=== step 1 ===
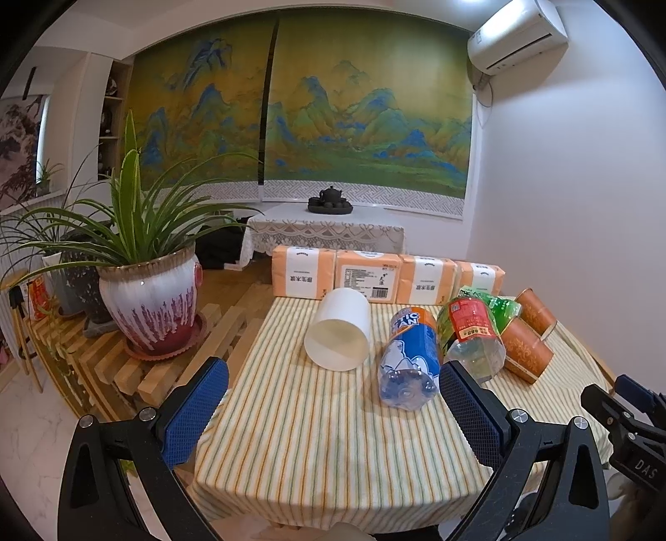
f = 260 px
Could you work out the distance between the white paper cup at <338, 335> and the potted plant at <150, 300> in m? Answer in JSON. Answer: {"value_m": 0.230}
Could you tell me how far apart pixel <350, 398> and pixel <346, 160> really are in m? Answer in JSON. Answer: {"value_m": 1.676}
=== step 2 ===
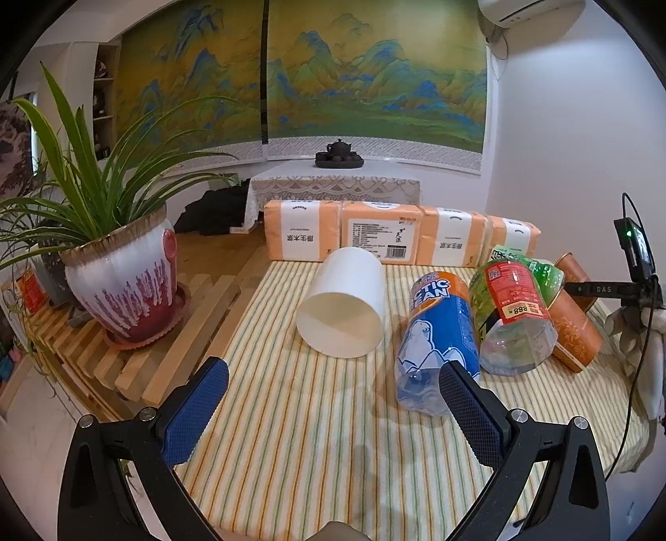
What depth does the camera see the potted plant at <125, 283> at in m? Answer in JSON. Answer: {"value_m": 0.195}
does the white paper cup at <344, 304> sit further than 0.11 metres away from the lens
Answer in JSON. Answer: {"value": true}
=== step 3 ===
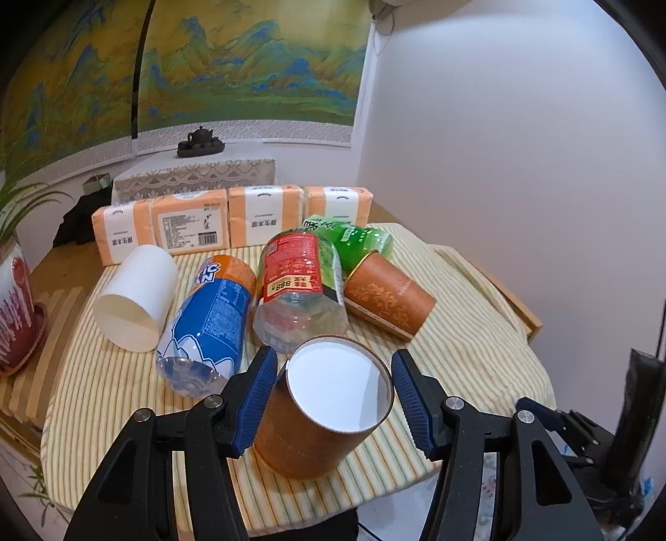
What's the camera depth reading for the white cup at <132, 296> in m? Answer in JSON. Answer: {"value_m": 0.166}
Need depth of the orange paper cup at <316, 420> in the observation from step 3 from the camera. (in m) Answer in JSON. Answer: {"value_m": 0.094}
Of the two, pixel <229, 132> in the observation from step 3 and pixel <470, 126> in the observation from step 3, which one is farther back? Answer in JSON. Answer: {"value": "pixel <229, 132> in the observation from step 3"}
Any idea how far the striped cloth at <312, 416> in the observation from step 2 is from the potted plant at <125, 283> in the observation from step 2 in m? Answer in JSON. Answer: {"value_m": 0.221}
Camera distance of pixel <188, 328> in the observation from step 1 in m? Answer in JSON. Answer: {"value_m": 0.326}
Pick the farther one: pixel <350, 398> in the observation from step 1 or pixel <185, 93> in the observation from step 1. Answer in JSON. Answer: {"value": "pixel <185, 93> in the observation from step 1"}
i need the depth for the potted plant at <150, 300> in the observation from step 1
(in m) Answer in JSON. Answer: {"value_m": 0.248}
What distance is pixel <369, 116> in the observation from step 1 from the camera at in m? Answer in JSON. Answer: {"value_m": 1.479}
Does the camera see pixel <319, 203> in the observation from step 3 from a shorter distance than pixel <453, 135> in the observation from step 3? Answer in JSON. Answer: {"value": true}
